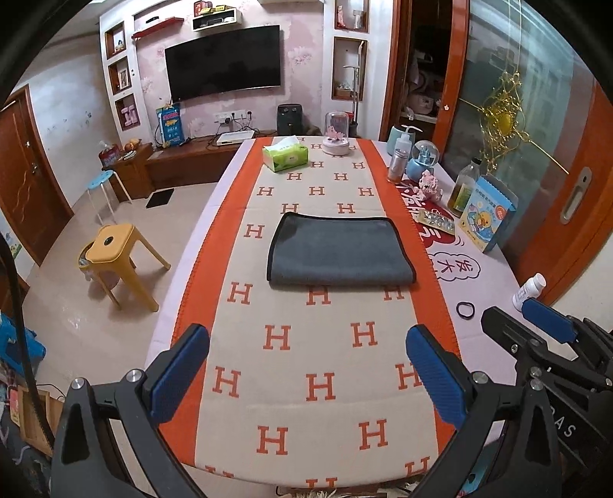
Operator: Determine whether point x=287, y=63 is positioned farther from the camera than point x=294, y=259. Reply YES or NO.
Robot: YES
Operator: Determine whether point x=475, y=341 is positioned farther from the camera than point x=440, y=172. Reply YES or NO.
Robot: NO
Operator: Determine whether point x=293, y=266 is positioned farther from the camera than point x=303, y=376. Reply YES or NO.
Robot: YES
